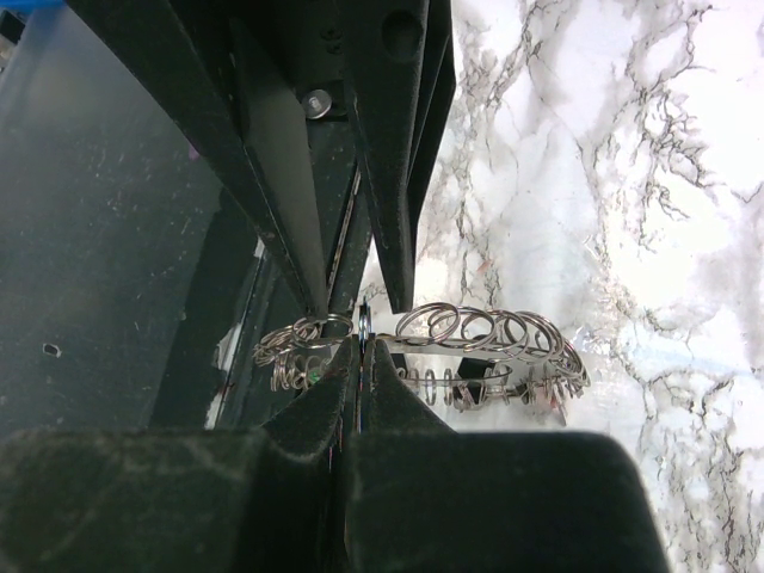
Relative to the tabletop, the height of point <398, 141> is twenty-four centimetres.
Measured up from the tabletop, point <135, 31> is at twenty-seven centimetres.
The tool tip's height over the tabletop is nineteen centimetres.
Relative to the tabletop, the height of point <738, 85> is zero centimetres.
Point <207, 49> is twenty-six centimetres above the tabletop.
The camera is thirty-three centimetres above the tabletop.
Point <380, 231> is twenty-two centimetres above the tabletop.
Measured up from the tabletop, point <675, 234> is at zero centimetres.
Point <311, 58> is twenty-two centimetres above the tabletop.
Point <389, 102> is twenty-four centimetres above the tabletop.
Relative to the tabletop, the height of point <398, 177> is twenty-three centimetres.
